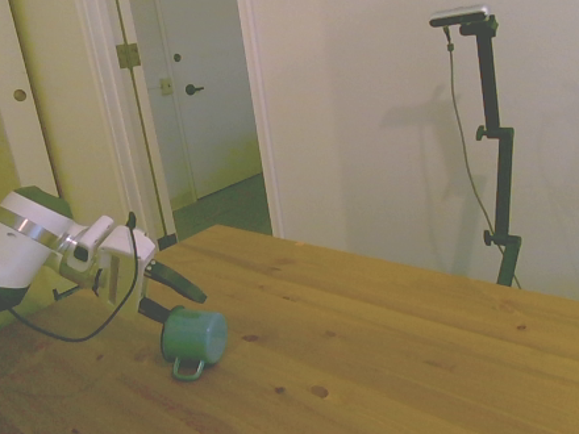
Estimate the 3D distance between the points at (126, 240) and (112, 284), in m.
0.12
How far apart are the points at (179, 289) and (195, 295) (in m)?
0.03
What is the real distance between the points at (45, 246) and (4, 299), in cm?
8.4
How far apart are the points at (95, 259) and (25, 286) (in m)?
0.10
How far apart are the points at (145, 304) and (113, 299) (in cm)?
5.4
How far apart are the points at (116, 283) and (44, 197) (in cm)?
17.9
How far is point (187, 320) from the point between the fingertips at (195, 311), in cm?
4.1
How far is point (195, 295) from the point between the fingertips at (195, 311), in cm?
4.9
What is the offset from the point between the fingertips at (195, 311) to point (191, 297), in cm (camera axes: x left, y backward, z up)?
-0.2, 4.0, 3.1
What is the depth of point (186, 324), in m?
0.85
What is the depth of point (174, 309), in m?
0.86
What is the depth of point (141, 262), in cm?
76.6
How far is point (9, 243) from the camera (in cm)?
70.5
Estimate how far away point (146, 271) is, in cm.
78.4
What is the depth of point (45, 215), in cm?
73.1
